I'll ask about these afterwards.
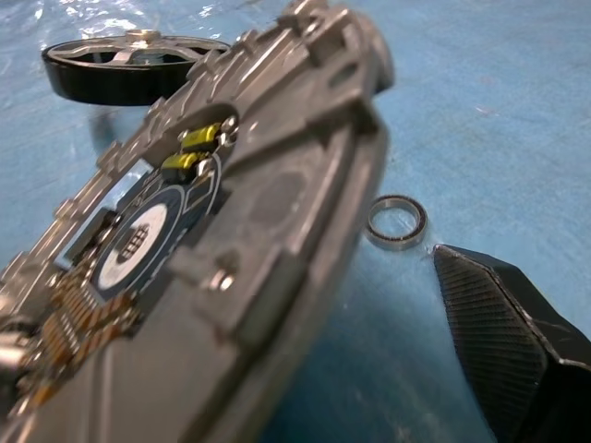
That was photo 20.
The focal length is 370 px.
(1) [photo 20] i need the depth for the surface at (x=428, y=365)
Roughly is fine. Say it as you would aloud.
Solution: Four inches
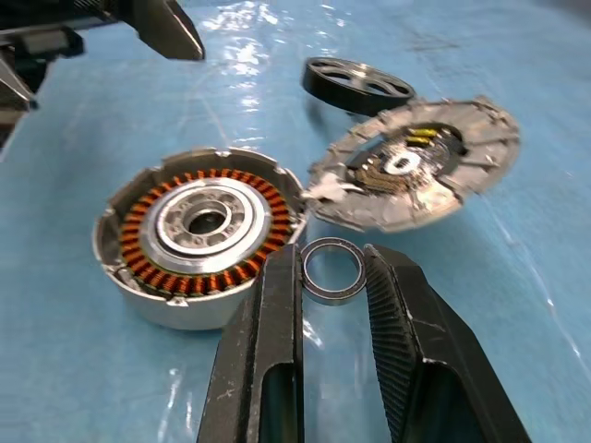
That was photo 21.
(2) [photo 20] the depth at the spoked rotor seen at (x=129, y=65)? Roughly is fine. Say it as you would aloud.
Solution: Six inches
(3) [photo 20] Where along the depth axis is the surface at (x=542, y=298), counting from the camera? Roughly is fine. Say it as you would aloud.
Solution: Three inches
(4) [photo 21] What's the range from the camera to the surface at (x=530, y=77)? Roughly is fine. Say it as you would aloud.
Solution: Twelve inches
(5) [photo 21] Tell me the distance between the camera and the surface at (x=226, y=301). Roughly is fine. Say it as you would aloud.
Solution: Five inches
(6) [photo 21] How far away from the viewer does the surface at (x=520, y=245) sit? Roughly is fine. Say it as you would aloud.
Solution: Eight inches
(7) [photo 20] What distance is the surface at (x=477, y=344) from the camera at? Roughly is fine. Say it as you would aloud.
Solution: Three inches
